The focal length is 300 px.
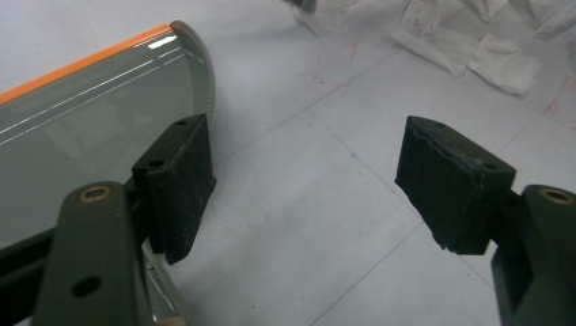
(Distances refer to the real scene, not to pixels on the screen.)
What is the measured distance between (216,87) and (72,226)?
0.475 ft

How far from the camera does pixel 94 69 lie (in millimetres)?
197

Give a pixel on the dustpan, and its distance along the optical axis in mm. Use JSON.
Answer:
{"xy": [88, 116], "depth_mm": 181}

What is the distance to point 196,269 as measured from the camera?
13.8cm

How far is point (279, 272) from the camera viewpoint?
138mm

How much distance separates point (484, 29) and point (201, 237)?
9.60 inches

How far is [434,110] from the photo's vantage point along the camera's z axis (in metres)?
0.183

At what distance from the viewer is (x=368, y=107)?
0.606ft

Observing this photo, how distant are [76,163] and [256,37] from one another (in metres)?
0.143

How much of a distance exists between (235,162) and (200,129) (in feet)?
0.227

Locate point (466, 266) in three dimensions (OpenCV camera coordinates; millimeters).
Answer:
(84, 49, 138)

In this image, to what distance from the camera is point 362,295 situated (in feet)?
0.434

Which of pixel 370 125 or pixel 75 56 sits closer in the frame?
pixel 370 125

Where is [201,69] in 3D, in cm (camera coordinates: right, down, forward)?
(-5.5, -5.9, 18.6)

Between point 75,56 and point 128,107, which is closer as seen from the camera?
point 128,107

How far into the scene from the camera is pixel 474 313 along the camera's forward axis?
5.03 inches

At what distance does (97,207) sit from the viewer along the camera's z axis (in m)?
0.069

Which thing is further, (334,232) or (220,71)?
(220,71)
